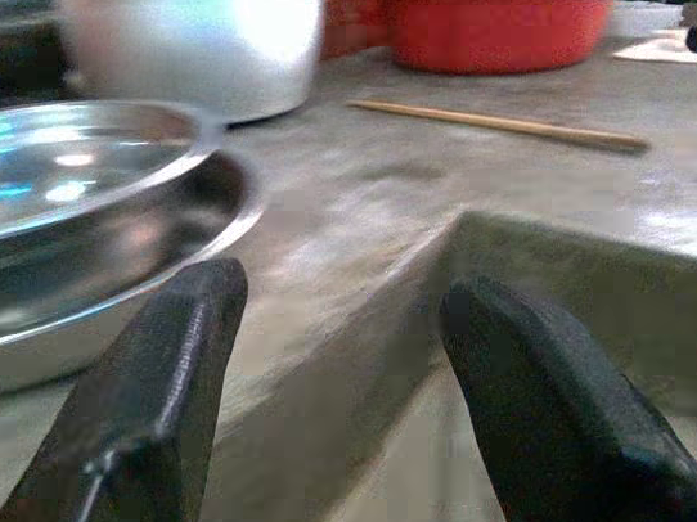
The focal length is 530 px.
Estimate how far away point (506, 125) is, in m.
0.36
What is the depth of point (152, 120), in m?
0.24
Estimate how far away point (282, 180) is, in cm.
30.3
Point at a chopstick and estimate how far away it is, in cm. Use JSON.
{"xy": [632, 144], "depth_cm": 31.6}
